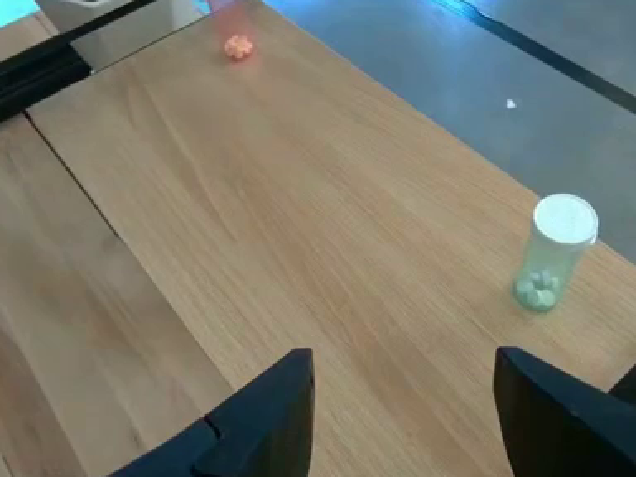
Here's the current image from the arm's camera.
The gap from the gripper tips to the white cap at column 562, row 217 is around 14.3 centimetres.
